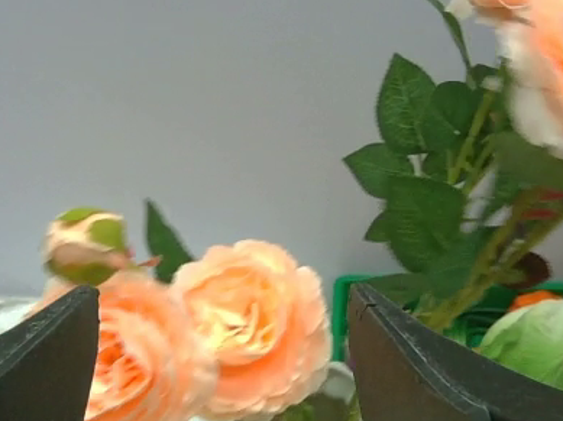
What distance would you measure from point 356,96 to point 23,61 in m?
0.37

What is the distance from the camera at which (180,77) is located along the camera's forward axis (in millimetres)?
610

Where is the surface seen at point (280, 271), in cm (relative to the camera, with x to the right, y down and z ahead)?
(-0.1, 2.5, 23.0)

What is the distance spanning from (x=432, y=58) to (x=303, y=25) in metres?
0.13

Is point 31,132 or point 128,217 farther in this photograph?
point 128,217

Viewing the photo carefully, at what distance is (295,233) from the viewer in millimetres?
716

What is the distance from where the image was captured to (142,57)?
1.972 ft

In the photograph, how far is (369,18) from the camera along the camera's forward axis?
1.828 feet

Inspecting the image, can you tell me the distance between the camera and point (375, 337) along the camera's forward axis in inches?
4.58

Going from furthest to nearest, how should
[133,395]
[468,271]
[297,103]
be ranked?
[297,103] → [468,271] → [133,395]

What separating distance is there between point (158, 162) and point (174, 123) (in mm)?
58

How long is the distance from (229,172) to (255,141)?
0.05 metres

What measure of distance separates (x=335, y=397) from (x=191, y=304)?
19.0cm

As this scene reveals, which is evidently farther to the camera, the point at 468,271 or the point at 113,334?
the point at 468,271

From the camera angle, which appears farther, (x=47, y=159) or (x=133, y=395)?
(x=47, y=159)

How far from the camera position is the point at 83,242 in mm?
172

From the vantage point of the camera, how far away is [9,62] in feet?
2.03

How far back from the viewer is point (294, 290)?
0.23 m

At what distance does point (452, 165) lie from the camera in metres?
0.29

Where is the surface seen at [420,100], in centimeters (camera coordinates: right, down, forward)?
(7.0, -5.6, 29.5)

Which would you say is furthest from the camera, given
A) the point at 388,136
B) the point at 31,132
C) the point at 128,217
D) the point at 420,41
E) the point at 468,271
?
the point at 128,217

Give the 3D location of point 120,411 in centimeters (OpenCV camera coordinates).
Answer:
(-5.3, 6.6, 18.1)
